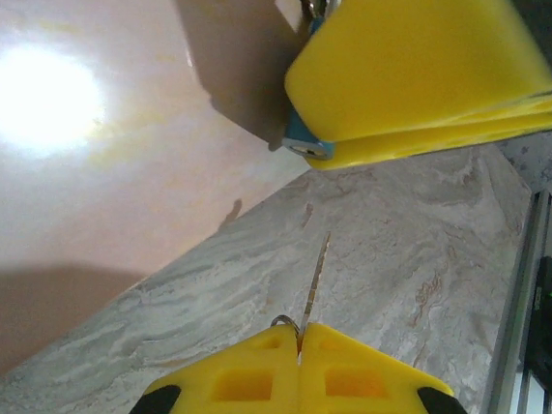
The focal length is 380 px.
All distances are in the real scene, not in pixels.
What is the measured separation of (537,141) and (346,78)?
27.49 inches

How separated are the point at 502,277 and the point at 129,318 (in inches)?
15.03

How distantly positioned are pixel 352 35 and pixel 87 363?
16.3 cm

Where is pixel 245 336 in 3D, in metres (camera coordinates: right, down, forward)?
(-0.017, 0.070, 0.205)

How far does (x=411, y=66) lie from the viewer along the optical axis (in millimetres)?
64

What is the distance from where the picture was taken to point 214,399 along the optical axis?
0.065 m

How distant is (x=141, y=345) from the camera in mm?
176

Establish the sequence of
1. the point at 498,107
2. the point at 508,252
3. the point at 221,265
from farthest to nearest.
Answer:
the point at 508,252 > the point at 221,265 > the point at 498,107

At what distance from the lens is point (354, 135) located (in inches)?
3.05

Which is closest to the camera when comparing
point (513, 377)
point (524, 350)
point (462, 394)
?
point (462, 394)

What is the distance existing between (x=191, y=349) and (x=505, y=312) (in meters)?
0.323

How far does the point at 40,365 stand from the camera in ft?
0.502

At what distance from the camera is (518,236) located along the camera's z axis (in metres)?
0.472

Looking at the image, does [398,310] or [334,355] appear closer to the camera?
[334,355]

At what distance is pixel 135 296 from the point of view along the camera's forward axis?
18.5 cm

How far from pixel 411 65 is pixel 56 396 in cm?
17.1

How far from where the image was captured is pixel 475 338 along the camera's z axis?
12.52 inches

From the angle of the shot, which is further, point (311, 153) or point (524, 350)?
point (524, 350)

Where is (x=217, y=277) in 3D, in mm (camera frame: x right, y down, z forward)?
(-33, 39, 214)

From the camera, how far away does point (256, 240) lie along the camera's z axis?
0.792 feet

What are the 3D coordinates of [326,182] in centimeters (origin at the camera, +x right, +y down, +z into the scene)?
(4.1, -2.0, 30.9)

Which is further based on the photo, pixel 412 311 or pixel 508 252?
pixel 508 252

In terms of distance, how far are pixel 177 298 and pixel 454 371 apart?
222 millimetres
